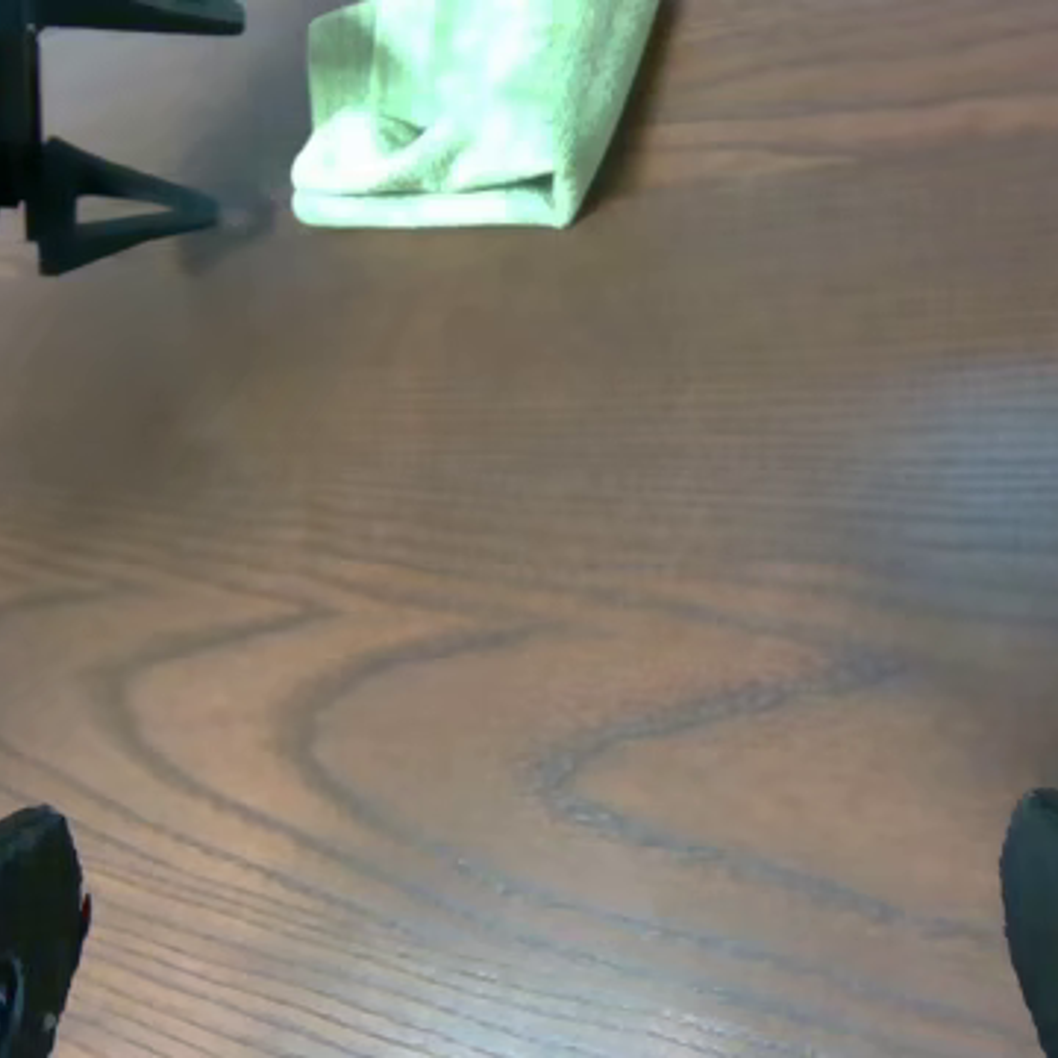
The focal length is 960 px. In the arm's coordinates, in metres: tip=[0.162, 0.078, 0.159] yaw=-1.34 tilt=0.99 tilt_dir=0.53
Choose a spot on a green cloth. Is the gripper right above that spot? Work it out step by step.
Green cloth: pixel (465, 86)
Where the gripper would land: (809, 971)
Error right in the picture ≈ -0.083 m
Error up in the picture ≈ 0.319 m
Picture right, in the arm's axes = (cos(yaw), sin(yaw)) = (cos(-1.34), sin(-1.34)) = (0.229, -0.973)
Picture up, in the arm's axes = (-sin(yaw), cos(yaw)) = (0.973, 0.229)
Move = error right * picture right + error up * picture up = -0.083 * (0.229, -0.973) + 0.319 * (0.973, 0.229) = (0.291, 0.154) m
Goal = tip + move = (0.162, 0.078) + (0.291, 0.154) = (0.453, 0.232) m
Distance to move = sqrt(0.291^2 + 0.154^2) = 0.329 m
Lined up (within 0.02 m)? 0.329 >= 0.02, so no
